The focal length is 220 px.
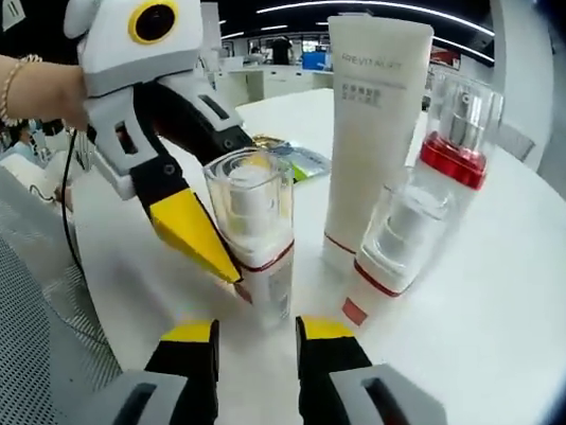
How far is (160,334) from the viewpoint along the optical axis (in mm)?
137

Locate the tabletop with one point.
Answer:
(515, 284)

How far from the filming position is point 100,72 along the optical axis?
70 mm

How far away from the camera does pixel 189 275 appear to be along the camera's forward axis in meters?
0.185

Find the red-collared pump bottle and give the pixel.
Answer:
[452, 141]

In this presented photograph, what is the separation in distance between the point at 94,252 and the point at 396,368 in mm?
330

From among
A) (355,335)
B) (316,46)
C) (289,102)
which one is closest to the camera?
(355,335)

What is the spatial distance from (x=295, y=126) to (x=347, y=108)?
15.83 inches

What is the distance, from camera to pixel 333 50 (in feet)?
0.340

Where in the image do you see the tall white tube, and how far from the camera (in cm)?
(372, 125), 11.1 cm

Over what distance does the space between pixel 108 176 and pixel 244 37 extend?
20.955 ft

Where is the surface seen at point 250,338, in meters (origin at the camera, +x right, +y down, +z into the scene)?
(-0.021, 0.091, 0.142)

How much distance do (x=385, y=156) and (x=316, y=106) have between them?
2.127 feet

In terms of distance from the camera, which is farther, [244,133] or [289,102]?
[289,102]

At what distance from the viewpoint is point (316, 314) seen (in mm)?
158

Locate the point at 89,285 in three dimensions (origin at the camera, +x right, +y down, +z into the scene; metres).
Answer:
(-0.203, 0.077, 0.162)

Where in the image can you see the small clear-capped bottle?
(255, 236)

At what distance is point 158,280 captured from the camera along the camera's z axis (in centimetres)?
17.8

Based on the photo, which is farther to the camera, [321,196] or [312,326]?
[321,196]

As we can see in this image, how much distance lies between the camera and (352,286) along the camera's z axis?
0.101 m

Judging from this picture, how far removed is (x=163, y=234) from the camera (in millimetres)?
89
